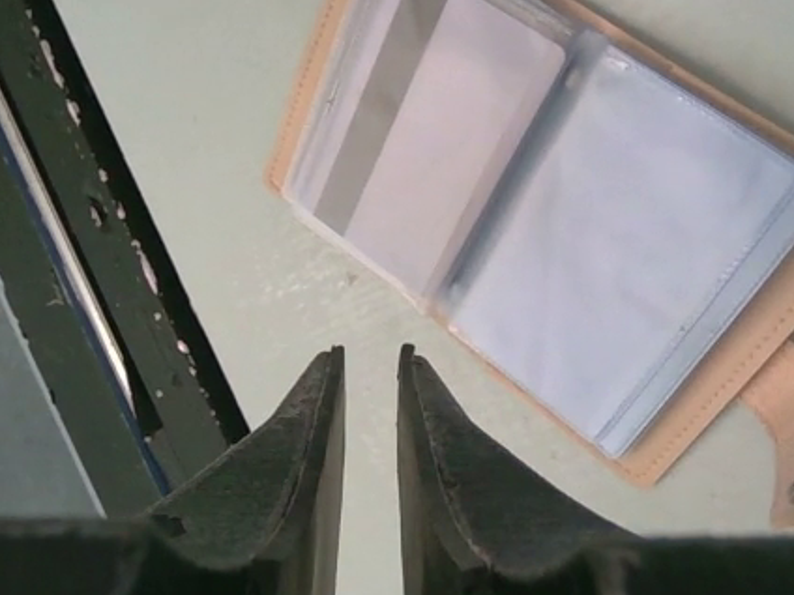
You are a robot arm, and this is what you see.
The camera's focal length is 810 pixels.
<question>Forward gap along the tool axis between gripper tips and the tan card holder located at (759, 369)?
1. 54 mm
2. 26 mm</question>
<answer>2.</answer>
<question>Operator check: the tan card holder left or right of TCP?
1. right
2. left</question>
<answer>1.</answer>
